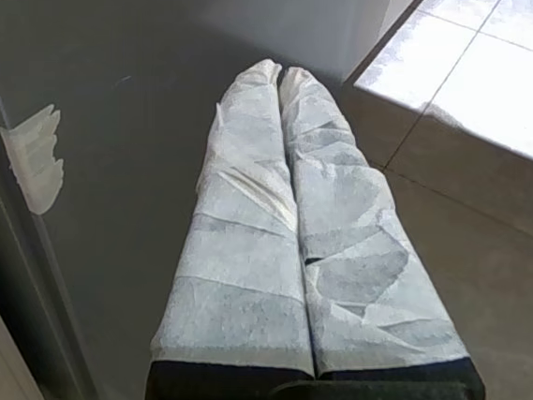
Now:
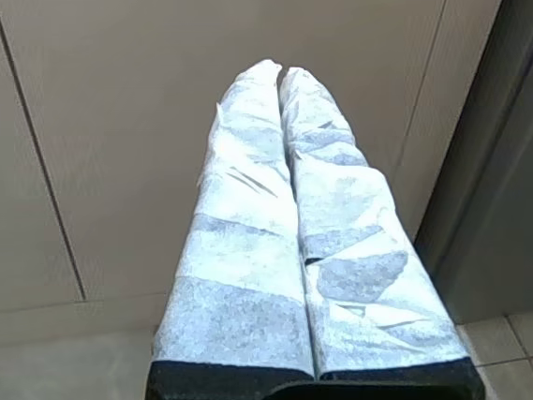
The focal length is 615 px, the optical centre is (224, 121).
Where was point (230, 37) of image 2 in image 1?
out of view
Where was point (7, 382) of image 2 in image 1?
out of view
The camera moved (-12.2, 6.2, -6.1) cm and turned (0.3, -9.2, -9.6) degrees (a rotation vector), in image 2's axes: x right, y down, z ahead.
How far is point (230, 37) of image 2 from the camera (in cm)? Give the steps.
In image 1: out of view, so can't triangulate
Depth by eye ≈ 62.9 cm
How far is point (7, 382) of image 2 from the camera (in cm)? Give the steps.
In image 1: out of view, so can't triangulate
Depth by eye ≈ 96.6 cm
